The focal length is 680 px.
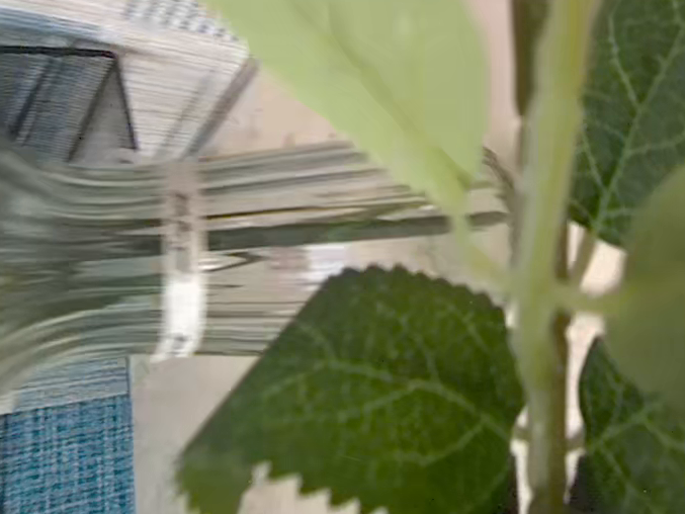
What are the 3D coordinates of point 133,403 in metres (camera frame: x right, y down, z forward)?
(-0.212, 0.141, 0.929)

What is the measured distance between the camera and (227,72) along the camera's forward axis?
690mm

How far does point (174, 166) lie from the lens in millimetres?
292

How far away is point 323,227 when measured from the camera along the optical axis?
29.9 centimetres

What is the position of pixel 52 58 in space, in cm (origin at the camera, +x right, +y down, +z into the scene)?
(-22.3, -15.7, 64.2)

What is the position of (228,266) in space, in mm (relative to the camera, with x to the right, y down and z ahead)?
(-38, 1, 286)

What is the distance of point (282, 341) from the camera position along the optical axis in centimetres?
9.2

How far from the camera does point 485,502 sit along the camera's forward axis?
0.285 feet

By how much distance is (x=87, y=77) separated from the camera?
66.9 centimetres

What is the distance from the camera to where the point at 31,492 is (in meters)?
0.933

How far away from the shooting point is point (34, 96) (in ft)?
2.249

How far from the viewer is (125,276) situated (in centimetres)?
27.8
